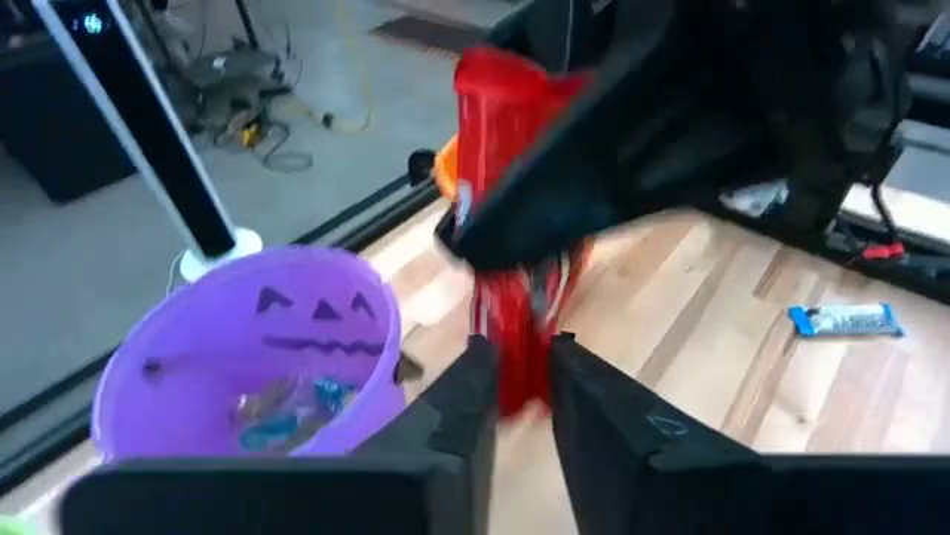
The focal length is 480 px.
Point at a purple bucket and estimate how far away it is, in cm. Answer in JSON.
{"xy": [288, 314], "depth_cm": 38.7}
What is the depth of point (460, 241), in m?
0.10
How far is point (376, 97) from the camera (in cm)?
276.9
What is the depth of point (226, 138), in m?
2.52
